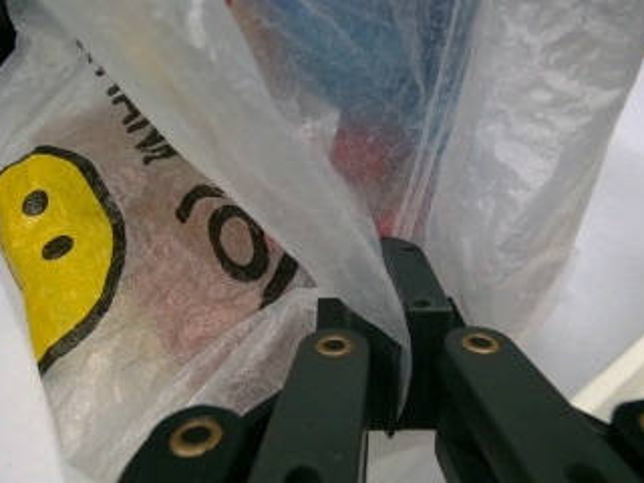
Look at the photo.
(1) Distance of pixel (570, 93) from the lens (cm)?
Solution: 11.4 cm.
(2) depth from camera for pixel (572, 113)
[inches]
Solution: 4.5 in.
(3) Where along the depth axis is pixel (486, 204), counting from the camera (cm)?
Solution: 12.2 cm.
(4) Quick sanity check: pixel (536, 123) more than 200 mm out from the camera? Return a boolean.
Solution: False
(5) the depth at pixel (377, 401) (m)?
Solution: 0.077 m.
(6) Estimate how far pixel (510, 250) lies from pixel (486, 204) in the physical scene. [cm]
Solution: 1.5 cm.
